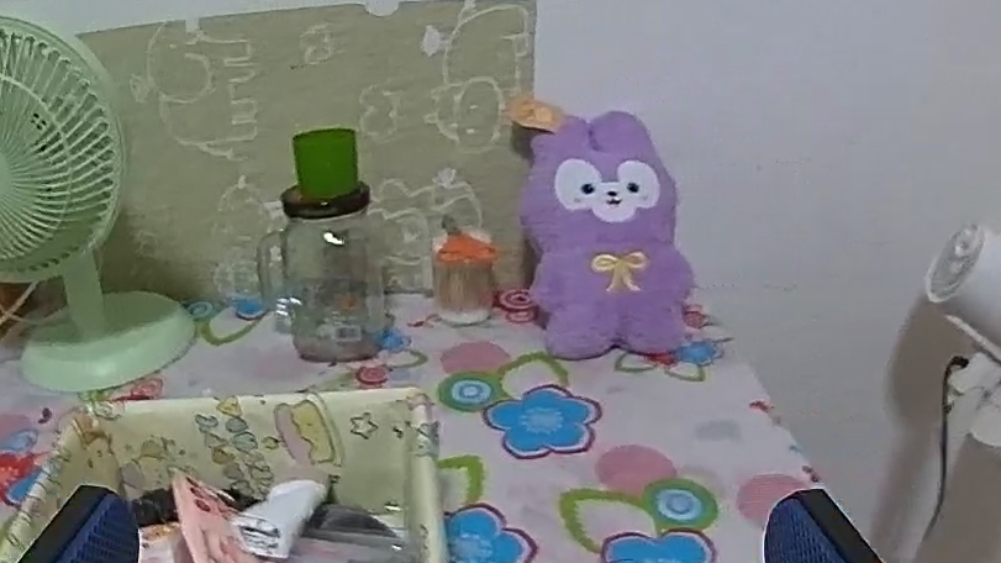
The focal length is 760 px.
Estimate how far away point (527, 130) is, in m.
0.699
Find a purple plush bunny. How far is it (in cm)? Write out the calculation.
Location: (607, 236)
Edge pixels: (523, 236), (677, 220)
Size in the image = √((677 - 523)² + (236 - 220)²) = 155 px
True size ≈ 13.3 cm
Depth = focal length × true size / size in the image = 760 × 13.3 / 155 = 65.2 cm
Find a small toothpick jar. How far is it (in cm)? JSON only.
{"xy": [465, 279], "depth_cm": 66.6}
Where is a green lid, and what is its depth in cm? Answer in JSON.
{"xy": [326, 163], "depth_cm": 57.9}
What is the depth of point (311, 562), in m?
0.311
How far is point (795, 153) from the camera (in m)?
0.708
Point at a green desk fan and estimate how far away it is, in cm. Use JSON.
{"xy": [12, 187], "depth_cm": 48.1}
